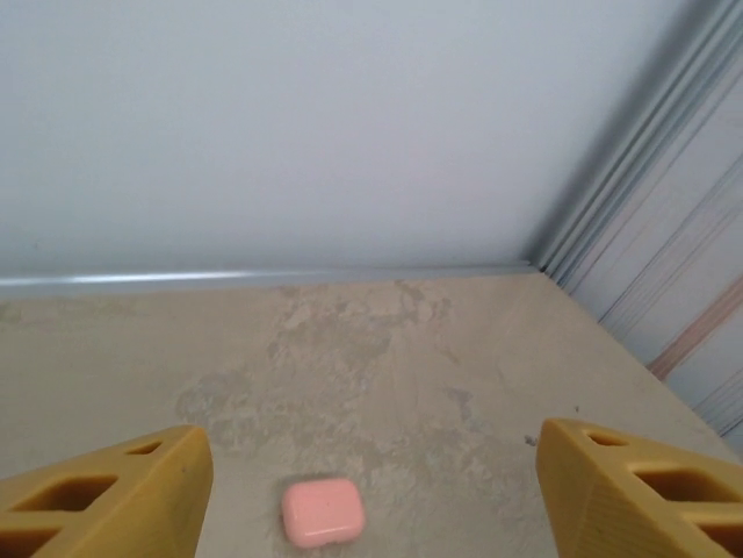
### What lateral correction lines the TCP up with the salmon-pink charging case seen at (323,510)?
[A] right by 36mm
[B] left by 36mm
B

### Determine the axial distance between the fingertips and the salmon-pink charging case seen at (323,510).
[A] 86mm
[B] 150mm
B

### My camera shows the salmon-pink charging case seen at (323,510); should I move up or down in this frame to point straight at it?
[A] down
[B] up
A

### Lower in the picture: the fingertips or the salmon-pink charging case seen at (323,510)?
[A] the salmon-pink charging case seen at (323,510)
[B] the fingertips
A

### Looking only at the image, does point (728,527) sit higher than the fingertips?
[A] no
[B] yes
A

